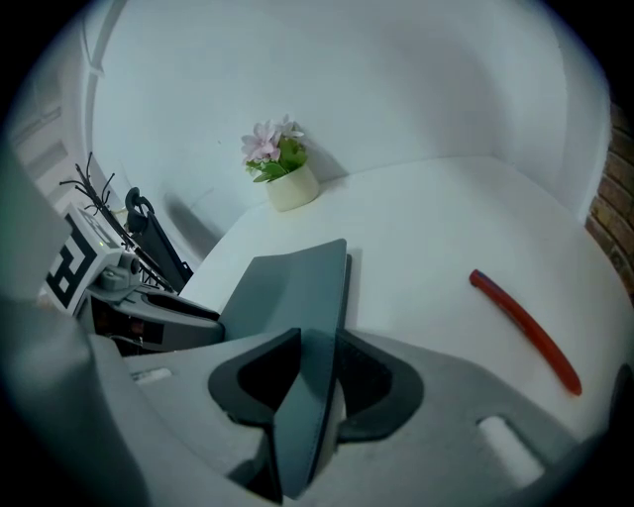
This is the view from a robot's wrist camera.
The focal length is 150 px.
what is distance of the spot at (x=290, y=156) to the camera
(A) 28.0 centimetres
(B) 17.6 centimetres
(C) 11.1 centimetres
(A)
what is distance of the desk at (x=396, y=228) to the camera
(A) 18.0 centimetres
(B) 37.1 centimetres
(A)
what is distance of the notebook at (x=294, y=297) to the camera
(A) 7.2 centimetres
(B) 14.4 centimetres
(B)
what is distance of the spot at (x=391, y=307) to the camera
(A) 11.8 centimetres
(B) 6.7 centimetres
(A)
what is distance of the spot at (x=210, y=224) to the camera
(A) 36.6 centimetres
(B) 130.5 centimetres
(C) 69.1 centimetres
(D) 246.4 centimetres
(C)
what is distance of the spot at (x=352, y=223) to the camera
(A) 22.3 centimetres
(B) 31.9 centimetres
(A)
